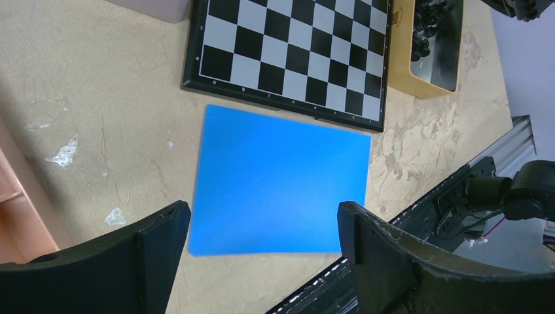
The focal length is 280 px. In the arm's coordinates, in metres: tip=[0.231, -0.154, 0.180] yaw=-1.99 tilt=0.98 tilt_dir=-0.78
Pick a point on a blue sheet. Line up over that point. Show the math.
Blue sheet: at (284, 167)
Going straight down, the gripper lands at: (198, 190)
Error right in the image ≈ 0.098 m
Error up in the image ≈ 0.027 m
Image right, in the arm's axes = (cos(yaw), sin(yaw)) = (cos(-1.99), sin(-1.99)) = (-0.407, -0.913)
Image up, in the arm's axes = (-sin(yaw), cos(yaw)) = (0.913, -0.407)
Move = error right × image right + error up × image up = 0.098 × (-0.407, -0.913) + 0.027 × (0.913, -0.407) = (-0.015, -0.100) m
Goal = tip + move = (0.231, -0.154) + (-0.015, -0.100) = (0.216, -0.254) m
Distance to move = √((-0.015)² + (-0.100)²) = 0.101 m
Lined up to begin with (within 0.02 m)? 0.101 ≥ 0.02, so no
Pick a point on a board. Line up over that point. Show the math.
Board: at (290, 55)
Going straight down, the gripper lands at: (198, 190)
Error right in the image ≈ 0.097 m
Error up in the image ≈ 0.158 m
Image right, in the arm's axes = (cos(yaw), sin(yaw)) = (cos(-1.99), sin(-1.99)) = (-0.407, -0.913)
Image up, in the arm's axes = (-sin(yaw), cos(yaw)) = (0.913, -0.407)
Move = error right × image right + error up × image up = 0.097 × (-0.407, -0.913) + 0.158 × (0.913, -0.407) = (0.105, -0.153) m
Goal = tip + move = (0.231, -0.154) + (0.105, -0.153) = (0.336, -0.307) m
Distance to move = √(0.105² + (-0.153)²) = 0.186 m
Lined up to begin with (within 0.02 m)? 0.186 ≥ 0.02, so no
